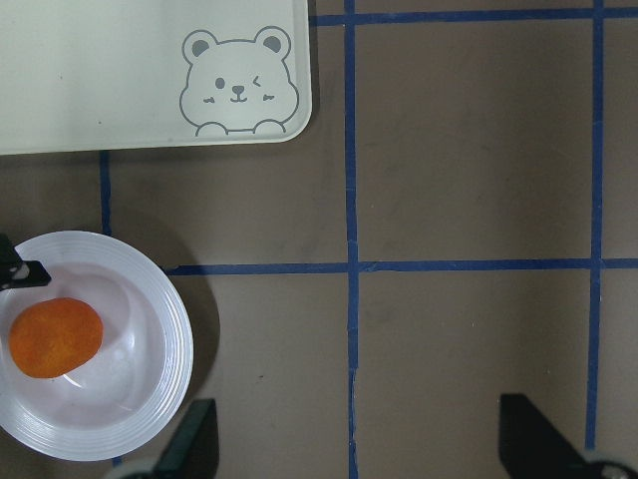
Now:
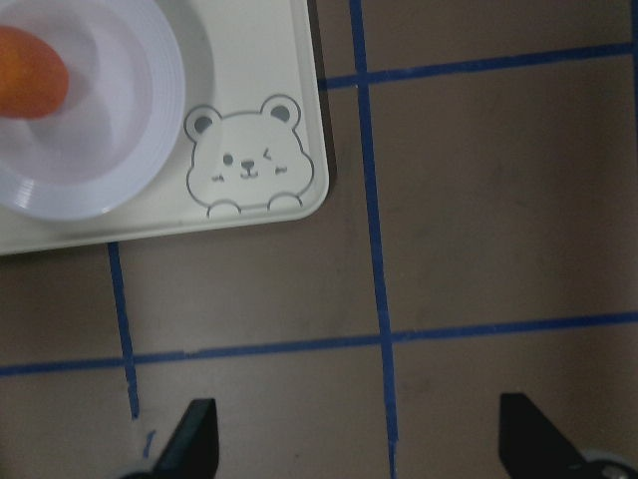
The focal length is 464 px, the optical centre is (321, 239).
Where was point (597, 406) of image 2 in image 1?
[545, 347]
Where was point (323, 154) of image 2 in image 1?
[308, 85]
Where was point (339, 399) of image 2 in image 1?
[304, 321]
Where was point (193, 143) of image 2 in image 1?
[189, 65]
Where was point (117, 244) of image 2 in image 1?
[108, 154]
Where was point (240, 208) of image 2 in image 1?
[228, 130]
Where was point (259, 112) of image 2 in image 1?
[253, 41]
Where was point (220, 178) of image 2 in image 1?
[211, 100]
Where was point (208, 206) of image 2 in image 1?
[198, 125]
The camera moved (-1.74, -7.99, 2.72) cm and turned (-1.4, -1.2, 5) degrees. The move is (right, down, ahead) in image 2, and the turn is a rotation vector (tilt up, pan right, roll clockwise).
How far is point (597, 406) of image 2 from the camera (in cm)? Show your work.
Match in image 1: (545, 347)
Lens distortion: small
With the camera's turn undone = (545, 347) rotated by (1.4, 1.2, -5) degrees = (564, 316)
Disparity in y = 316 - 406 = -90 px
Pixels from centre = 316 - 239 = 77 px
Depth = (focal length * move down - pixels from centre * move ahead) / disparity = (464 * (-7.99) - 77 * 2.72) / (-90) = (-3707.36 - 209.44) / (-90) = -3916.8 / (-90) = 43.5 cm
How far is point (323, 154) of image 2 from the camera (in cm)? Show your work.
Match in image 1: (308, 85)
Lens distortion: small
With the camera's turn undone = (308, 85) rotated by (1.4, 1.2, -5) degrees = (304, 74)
Disparity in y = 74 - 154 = -80 px
Pixels from centre = 74 - 239 = -165 px
Depth = (focal length * move down - pixels from centre * move ahead) / disparity = (464 * (-7.99) - (-165) * 2.72) / (-80) = (-3707.36 - (-448.8)) / (-80) = -3258.56 / (-80) = 40.7 cm
